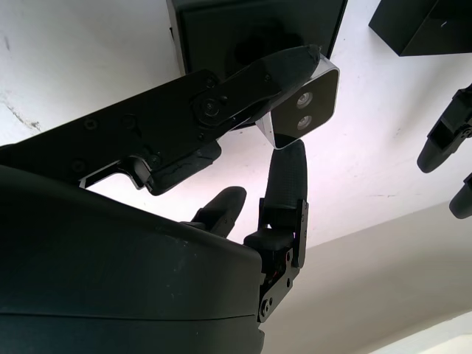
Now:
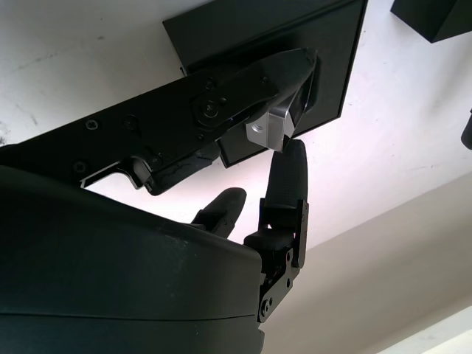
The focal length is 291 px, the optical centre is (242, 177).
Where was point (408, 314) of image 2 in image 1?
[351, 342]
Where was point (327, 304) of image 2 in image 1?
[275, 324]
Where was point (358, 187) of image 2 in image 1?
[320, 204]
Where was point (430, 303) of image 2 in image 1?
[373, 333]
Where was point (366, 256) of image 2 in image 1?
[319, 280]
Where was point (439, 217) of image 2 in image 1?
[390, 251]
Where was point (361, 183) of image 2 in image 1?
[324, 200]
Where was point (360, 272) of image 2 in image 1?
[311, 296]
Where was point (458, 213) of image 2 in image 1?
[407, 249]
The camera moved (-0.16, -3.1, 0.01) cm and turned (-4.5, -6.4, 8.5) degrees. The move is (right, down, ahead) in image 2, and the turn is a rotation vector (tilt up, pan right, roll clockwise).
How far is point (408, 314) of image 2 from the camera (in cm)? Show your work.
In image 1: (351, 342)
Lens distortion: small
Corrected for the turn = (351, 342) rotated by (4.5, 6.4, -8.5) degrees = (407, 301)
Shift in y = 301 − 314 = -13 px
Pixels from centre = 301 − 177 = 124 px
Depth = (focal length × move down − pixels from centre × move ahead) ÷ shift = (291 × (-3.1) − 124 × 0.01) ÷ (-13) = (-902.1 − 1.24) ÷ (-13) = -903.34 ÷ (-13) = 69.5 cm
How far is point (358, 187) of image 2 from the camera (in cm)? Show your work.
In image 1: (320, 204)
Lens distortion: small
Corrected for the turn = (320, 204) rotated by (4.5, 6.4, -8.5) degrees = (357, 167)
Shift in y = 167 − 187 = -20 px
Pixels from centre = 167 − 177 = -10 px
Depth = (focal length × move down − pixels from centre × move ahead) ÷ shift = (291 × (-3.1) − (-10) × 0.01) ÷ (-20) = (-902.1 − (-0.1)) ÷ (-20) = -902 ÷ (-20) = 45.1 cm
